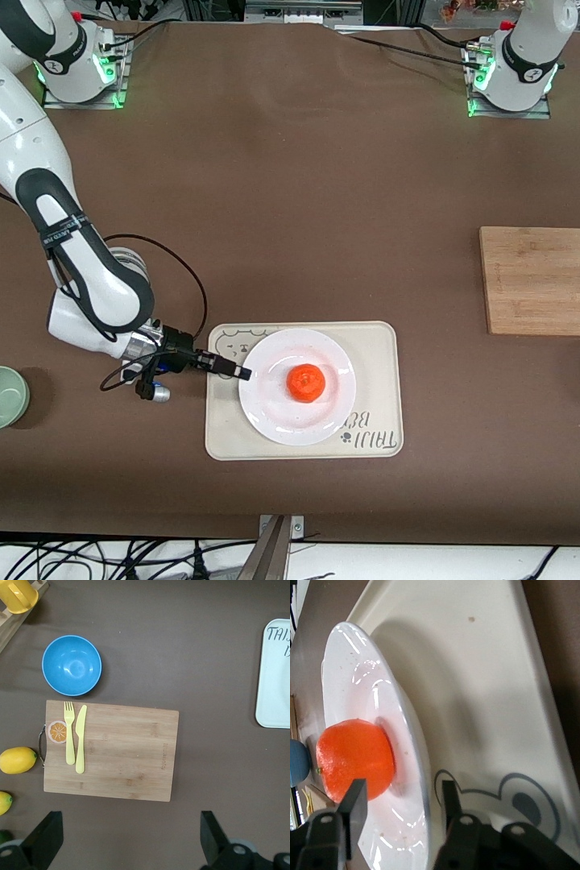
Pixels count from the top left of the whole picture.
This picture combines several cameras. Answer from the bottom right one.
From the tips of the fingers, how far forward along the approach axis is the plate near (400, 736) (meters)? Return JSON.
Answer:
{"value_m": 0.068}
